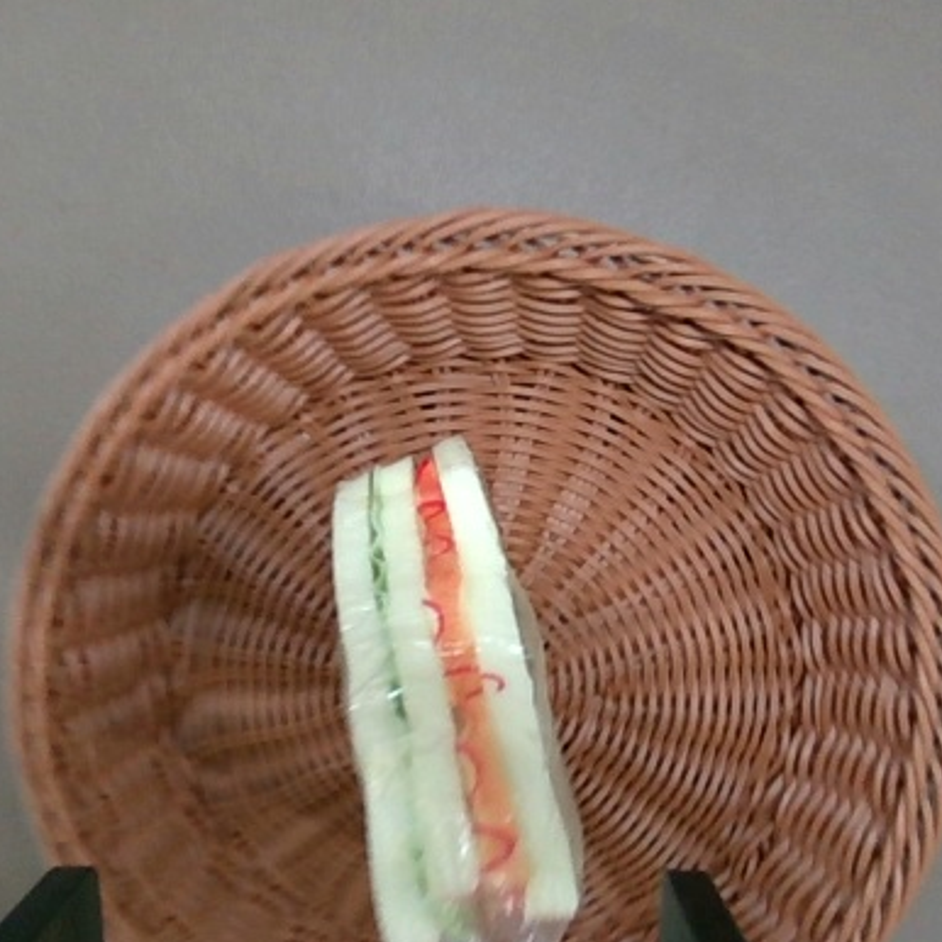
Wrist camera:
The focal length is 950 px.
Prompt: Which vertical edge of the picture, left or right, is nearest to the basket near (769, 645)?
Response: Right

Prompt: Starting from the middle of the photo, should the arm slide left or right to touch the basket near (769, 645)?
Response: Right

